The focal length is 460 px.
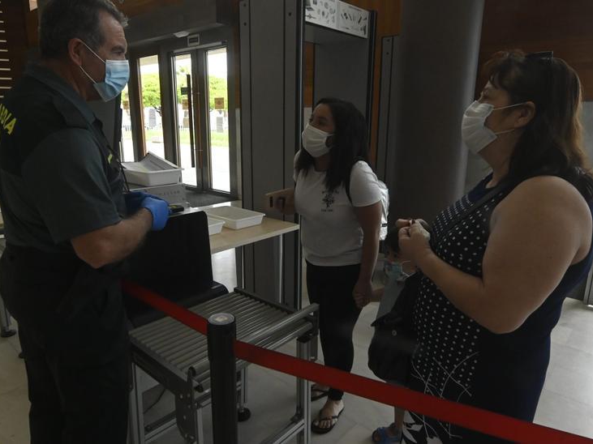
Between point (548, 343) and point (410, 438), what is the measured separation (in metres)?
0.53

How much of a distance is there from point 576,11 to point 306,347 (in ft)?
10.2

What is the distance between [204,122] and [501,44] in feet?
15.0

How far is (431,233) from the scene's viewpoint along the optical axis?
126cm

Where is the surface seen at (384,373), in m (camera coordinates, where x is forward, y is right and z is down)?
(1.35, 0.26, 0.45)

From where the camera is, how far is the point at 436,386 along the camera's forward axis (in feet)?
3.89

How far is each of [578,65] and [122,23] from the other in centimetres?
325

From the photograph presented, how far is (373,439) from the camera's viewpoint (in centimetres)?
200

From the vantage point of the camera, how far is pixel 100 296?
1282 millimetres

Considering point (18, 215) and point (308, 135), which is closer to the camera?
point (18, 215)

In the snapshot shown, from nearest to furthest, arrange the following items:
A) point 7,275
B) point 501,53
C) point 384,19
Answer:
1. point 501,53
2. point 7,275
3. point 384,19

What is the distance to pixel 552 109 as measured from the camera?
38.7 inches

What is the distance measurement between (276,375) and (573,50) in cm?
304

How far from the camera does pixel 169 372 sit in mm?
1363

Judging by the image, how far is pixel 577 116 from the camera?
3.27 ft

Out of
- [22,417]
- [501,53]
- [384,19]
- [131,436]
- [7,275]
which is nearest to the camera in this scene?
[501,53]

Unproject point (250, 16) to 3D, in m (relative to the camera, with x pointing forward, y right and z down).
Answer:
(2.61, -0.27, -1.18)

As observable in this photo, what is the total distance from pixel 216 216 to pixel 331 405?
1170 millimetres

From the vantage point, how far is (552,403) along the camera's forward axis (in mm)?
2306

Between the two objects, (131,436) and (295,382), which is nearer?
(131,436)

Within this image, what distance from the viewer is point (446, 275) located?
1024 millimetres

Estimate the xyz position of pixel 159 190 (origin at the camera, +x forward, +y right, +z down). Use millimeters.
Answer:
(2403, -724, -165)

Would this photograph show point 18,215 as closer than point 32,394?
Yes
